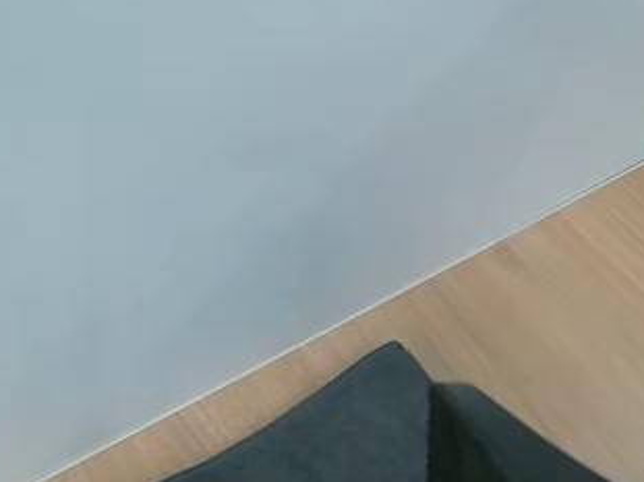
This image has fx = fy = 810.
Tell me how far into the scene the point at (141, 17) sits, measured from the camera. That's 201 mm.
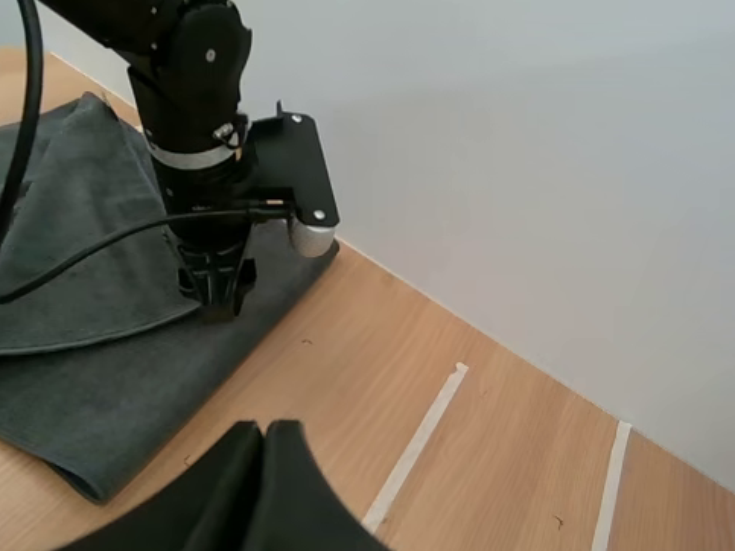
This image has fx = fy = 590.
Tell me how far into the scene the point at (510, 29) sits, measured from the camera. That's 467 mm.
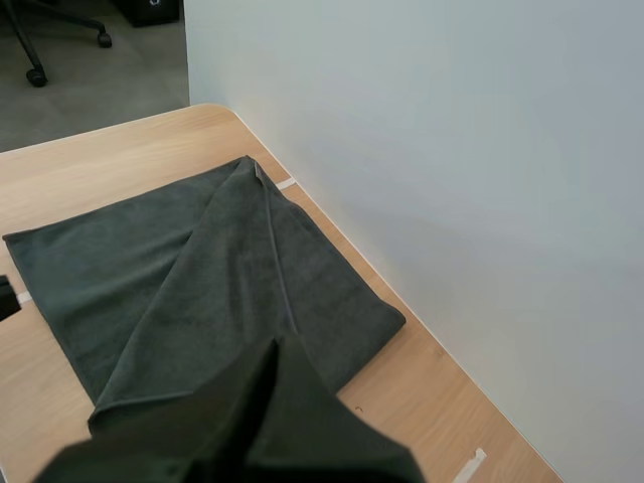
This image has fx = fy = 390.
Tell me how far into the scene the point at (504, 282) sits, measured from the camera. That's 403 mm.
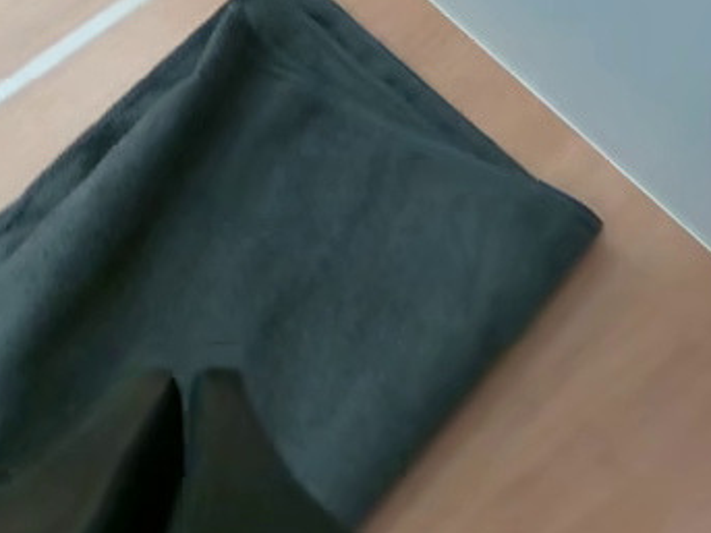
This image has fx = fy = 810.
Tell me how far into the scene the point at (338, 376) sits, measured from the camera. That's 301 mm.
